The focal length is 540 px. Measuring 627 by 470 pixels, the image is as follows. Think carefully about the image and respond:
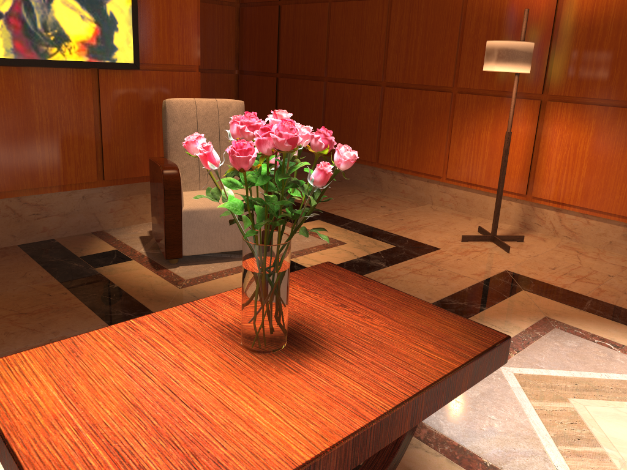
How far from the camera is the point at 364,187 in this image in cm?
570

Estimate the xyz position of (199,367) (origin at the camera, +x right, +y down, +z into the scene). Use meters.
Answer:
(-0.27, 0.36, 1.28)

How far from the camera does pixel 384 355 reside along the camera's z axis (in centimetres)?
137

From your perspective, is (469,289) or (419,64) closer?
(469,289)

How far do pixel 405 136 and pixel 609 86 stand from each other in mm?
1824

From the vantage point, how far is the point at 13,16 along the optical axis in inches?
123

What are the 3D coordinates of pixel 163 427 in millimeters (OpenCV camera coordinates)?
(-295, 420, 1064)

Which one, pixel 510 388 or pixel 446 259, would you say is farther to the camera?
pixel 446 259

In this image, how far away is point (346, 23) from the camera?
216 inches

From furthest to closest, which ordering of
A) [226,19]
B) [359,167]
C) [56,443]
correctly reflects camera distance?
[226,19], [359,167], [56,443]

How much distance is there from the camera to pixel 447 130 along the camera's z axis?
4.83 meters

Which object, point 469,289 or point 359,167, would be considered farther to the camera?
point 359,167

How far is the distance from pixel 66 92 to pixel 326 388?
3005 mm

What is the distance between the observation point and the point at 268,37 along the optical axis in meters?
6.40

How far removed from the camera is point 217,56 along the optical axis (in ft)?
21.8

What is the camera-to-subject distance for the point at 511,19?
4262mm

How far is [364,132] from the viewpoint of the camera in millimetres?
5536

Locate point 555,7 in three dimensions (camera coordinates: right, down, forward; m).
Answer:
(1.79, -1.53, 4.01)

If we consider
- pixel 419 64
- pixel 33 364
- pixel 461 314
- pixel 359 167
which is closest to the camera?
pixel 33 364

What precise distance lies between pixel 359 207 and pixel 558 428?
3056 mm

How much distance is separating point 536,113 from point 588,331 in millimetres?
2057

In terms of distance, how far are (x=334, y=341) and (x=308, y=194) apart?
414 millimetres

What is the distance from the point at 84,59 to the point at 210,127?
885 millimetres
